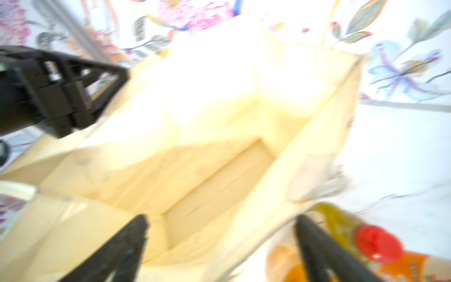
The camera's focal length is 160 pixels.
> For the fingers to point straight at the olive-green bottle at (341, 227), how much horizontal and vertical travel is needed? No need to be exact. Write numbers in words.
six inches right / four inches down
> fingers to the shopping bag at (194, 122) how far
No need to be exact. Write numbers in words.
nine inches
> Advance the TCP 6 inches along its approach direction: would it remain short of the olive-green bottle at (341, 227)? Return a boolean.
false
